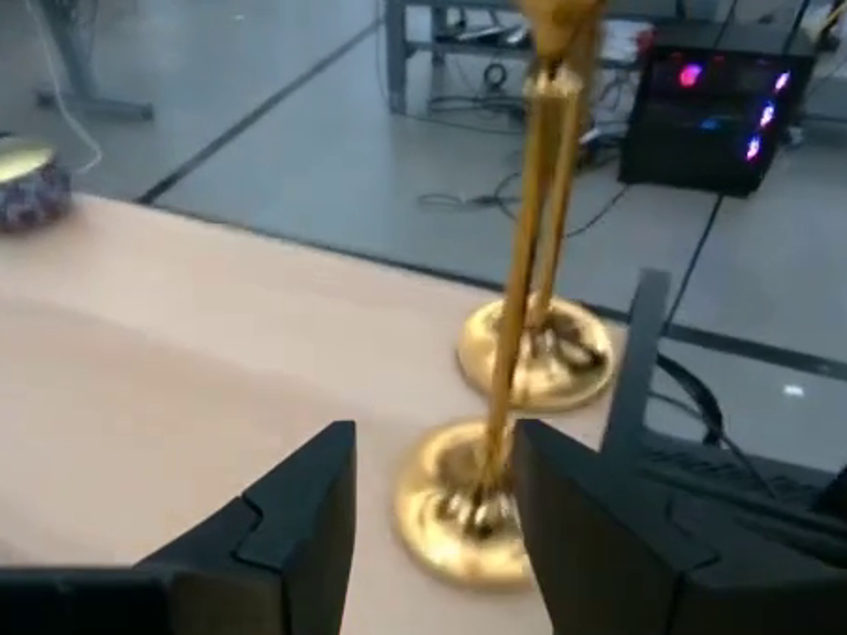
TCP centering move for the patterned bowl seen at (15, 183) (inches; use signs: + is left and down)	[8.2, -0.8]
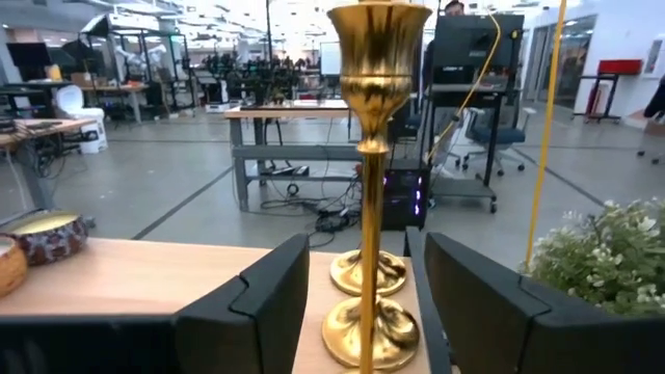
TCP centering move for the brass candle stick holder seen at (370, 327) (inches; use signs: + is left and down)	[-0.2, 2.0]
